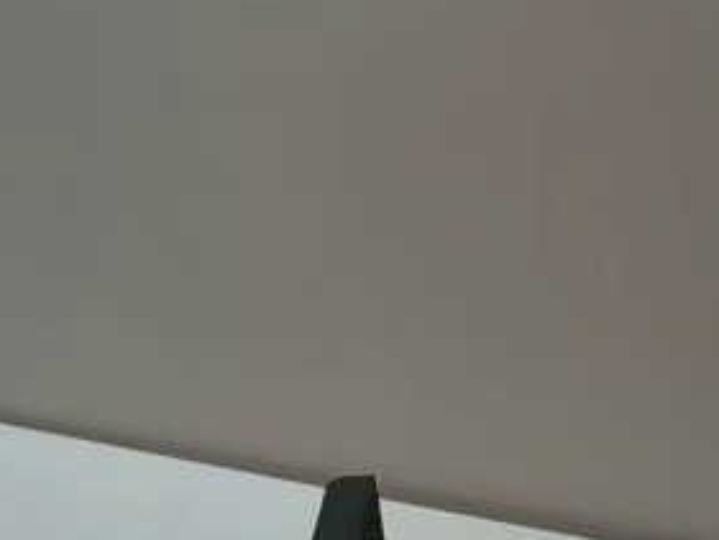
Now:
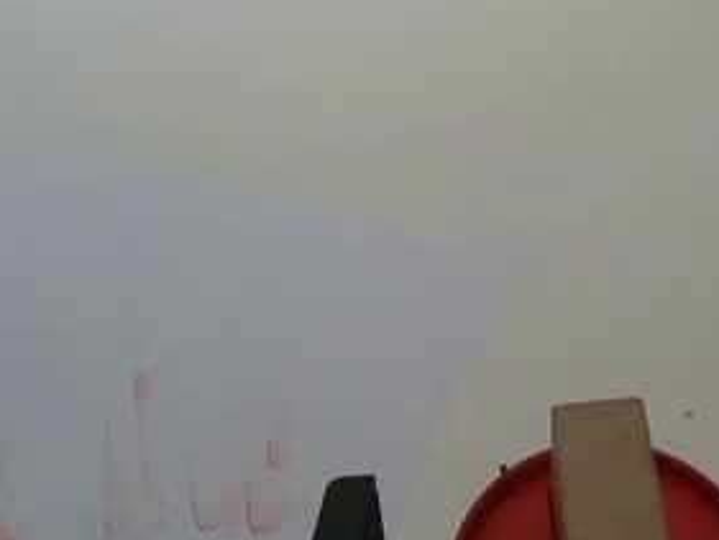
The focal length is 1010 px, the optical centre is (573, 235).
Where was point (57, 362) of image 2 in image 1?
out of view
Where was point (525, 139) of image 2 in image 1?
out of view
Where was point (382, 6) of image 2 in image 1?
out of view
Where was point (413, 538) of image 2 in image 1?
out of view
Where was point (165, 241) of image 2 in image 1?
out of view
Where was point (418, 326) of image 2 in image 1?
out of view
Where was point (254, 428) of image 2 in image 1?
out of view
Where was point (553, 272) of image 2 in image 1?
out of view
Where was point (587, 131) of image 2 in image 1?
out of view
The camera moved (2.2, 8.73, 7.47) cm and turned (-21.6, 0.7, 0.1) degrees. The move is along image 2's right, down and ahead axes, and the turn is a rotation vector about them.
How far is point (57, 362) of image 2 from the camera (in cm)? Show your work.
Same point in image 1: out of view, so can't triangulate
Estimated depth ≈ 25.3 cm
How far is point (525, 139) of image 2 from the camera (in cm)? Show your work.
Same point in image 1: out of view, so can't triangulate
Estimated depth ≈ 31.7 cm
